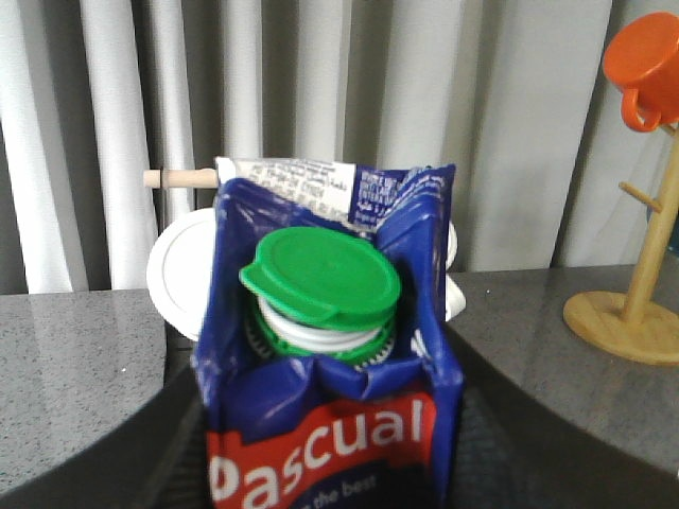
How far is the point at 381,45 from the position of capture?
56.0cm

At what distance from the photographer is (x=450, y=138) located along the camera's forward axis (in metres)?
0.607

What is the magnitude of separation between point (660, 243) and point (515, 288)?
166mm

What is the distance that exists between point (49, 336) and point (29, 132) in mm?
194

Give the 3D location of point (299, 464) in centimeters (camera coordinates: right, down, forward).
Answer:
(-0.7, 3.9, 8.9)

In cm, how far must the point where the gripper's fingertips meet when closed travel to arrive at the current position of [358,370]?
2.4

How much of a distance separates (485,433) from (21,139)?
0.551m

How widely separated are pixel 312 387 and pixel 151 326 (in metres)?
0.471

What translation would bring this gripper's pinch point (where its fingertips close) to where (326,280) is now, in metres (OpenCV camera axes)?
(-0.002, -0.024, -0.016)

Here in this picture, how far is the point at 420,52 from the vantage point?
21.11 inches

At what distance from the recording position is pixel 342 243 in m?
0.113

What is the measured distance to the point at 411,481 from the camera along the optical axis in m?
0.071

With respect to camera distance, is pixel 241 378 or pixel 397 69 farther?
pixel 397 69

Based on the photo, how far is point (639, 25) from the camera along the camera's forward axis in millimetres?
442

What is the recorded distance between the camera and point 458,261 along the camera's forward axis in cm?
68.1

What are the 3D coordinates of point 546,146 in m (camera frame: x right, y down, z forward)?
(0.243, -0.101, 0.617)

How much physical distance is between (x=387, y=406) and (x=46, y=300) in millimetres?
563

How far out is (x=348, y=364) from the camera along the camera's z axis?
0.096 meters

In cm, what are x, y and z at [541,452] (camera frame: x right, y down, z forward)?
(2.6, 2.8, 6.7)

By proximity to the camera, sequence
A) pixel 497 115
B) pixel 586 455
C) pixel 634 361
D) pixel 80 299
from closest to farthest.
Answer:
pixel 586 455
pixel 634 361
pixel 80 299
pixel 497 115

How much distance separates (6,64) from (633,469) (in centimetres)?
56.3

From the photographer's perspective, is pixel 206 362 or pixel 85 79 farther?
pixel 85 79

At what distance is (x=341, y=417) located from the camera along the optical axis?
9.3 centimetres

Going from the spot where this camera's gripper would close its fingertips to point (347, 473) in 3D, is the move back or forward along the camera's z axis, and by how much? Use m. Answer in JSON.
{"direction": "back", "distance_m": 0.021}

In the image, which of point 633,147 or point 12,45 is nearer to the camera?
point 12,45

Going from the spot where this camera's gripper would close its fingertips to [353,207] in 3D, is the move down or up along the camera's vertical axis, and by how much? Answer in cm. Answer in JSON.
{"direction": "up", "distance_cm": 4.0}

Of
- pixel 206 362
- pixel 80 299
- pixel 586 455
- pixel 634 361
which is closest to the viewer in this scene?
pixel 586 455
